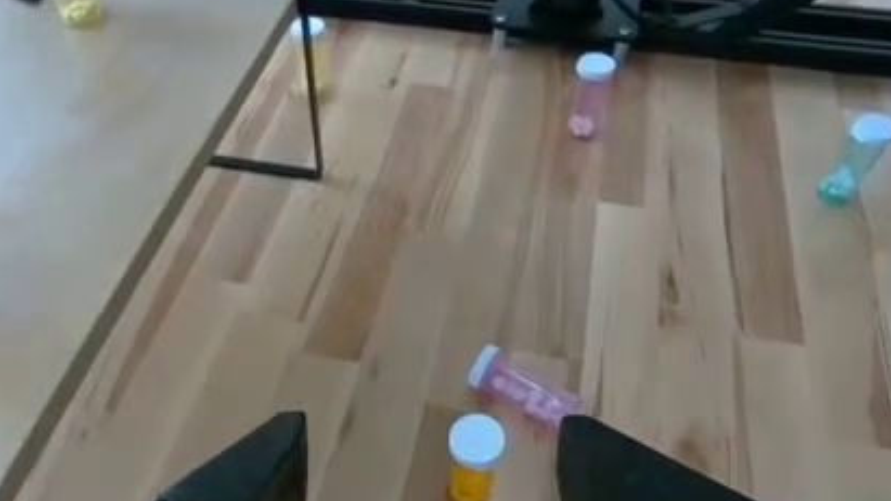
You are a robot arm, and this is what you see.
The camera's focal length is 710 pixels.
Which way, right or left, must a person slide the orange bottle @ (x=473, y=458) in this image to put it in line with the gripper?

left

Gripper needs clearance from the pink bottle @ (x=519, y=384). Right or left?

left

